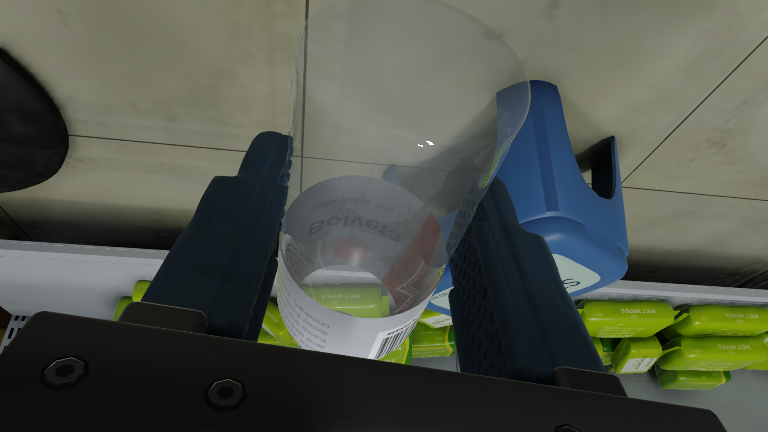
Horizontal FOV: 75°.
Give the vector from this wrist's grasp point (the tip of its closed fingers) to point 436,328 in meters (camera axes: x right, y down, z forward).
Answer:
(0.106, 0.229, 0.840)

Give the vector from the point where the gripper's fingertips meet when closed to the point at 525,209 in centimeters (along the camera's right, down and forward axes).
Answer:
(15.8, 0.0, 40.0)

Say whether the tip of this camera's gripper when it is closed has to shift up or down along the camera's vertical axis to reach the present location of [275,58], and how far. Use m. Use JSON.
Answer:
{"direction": "up", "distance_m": 0.174}

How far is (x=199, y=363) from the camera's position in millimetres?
61

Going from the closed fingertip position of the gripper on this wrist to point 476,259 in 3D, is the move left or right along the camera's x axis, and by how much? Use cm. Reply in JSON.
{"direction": "right", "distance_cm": 2.7}

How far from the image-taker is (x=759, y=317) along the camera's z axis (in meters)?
0.933

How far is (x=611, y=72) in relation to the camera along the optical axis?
1.957 ft

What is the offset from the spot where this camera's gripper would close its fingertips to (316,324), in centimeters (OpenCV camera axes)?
(-1.8, 3.9, -0.1)

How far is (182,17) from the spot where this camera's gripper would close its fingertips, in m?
0.474

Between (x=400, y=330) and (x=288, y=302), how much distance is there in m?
0.036

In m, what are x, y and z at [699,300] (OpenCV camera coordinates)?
(0.584, 0.156, 0.933)

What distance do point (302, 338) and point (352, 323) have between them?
0.090 feet

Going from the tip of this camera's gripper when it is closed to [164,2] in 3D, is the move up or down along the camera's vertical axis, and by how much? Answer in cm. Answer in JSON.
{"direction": "up", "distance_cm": 21.1}

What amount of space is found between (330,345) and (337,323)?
16mm

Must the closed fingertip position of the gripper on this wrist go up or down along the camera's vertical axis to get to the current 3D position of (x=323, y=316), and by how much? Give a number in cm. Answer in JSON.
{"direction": "down", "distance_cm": 3.6}

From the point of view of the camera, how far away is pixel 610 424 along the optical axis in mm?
67

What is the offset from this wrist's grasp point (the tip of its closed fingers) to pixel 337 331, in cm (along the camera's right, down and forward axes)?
(-1.1, 4.1, -0.3)

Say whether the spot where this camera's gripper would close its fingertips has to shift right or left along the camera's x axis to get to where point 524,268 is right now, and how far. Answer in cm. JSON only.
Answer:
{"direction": "right", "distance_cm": 3.4}

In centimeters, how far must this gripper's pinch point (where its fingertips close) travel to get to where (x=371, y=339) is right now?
4.5

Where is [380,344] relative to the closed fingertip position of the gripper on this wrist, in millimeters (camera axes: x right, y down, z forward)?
(2, 47, 6)
